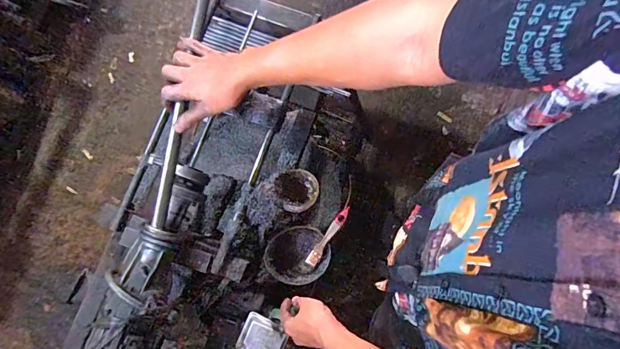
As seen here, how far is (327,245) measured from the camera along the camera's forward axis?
77.9 centimetres

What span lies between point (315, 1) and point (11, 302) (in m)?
1.63

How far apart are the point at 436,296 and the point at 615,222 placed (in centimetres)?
20.3

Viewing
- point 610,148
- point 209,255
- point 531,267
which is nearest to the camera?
point 610,148

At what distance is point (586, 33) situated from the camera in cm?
22.6

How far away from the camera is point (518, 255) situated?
0.28 m

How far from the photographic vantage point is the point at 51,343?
1.38 metres

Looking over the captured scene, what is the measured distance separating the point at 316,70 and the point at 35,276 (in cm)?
152.0

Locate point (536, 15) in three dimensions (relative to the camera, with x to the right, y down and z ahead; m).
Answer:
(0.143, -0.100, 0.246)

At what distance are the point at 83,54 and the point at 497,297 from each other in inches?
67.96

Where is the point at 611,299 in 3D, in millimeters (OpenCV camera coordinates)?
(153, 64, 198)

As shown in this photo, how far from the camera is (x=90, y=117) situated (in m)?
1.55

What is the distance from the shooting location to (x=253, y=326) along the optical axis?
0.73 m

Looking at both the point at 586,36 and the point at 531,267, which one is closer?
the point at 586,36

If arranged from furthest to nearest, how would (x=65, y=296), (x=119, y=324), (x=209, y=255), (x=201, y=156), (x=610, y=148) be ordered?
(x=65, y=296) → (x=201, y=156) → (x=209, y=255) → (x=119, y=324) → (x=610, y=148)

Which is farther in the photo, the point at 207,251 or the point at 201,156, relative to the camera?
the point at 201,156

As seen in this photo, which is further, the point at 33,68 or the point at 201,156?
the point at 33,68

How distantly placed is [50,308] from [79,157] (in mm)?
561

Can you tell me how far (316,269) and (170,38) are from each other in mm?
1228

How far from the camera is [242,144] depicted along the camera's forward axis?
1222mm

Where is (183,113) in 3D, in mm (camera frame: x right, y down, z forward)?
(-173, -84, 535)

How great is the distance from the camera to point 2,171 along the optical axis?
1.47m

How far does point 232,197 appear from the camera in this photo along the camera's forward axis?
79.0 cm
